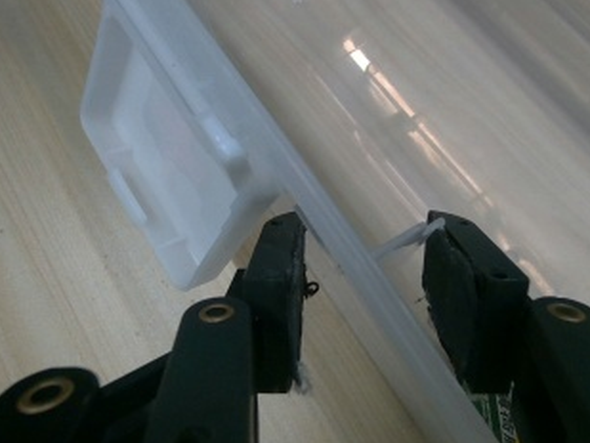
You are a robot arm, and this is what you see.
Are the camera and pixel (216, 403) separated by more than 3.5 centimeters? Yes.
